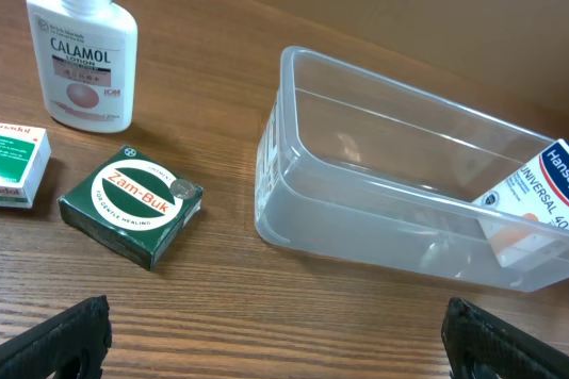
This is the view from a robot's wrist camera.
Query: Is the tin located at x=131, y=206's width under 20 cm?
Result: yes
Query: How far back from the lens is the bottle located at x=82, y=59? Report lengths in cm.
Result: 22.1 cm
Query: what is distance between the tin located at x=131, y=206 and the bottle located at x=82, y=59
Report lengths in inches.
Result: 4.0 in
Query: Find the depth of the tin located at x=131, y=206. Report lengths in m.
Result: 0.216 m
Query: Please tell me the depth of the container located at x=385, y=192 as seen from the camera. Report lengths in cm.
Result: 20.6 cm
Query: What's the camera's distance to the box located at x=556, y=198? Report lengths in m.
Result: 0.317 m
